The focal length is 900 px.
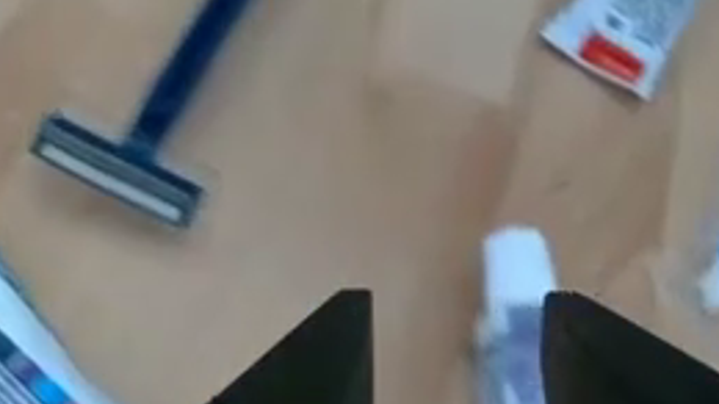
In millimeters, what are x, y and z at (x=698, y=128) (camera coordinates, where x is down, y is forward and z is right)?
(-22, 268, 103)

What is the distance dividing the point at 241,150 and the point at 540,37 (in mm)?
103

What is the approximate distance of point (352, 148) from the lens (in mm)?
241

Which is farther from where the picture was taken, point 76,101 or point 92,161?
point 76,101

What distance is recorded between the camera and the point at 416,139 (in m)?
0.247

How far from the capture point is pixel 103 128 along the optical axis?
22.9cm

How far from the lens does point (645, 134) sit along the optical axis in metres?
0.264

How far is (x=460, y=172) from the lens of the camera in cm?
24.4

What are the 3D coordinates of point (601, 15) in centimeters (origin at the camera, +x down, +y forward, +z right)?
(-5.8, 27.6, 7.5)

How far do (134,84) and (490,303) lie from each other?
0.359 feet

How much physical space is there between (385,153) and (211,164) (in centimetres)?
4.7

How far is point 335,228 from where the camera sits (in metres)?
0.228

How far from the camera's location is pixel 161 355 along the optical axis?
204 mm

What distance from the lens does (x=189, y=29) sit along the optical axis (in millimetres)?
244

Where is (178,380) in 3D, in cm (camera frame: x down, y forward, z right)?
(4.0, 20.1, -4.0)

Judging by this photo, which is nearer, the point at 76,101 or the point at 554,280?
the point at 554,280

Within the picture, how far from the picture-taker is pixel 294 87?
24.7cm

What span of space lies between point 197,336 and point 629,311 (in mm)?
110

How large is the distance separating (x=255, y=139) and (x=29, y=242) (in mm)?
62
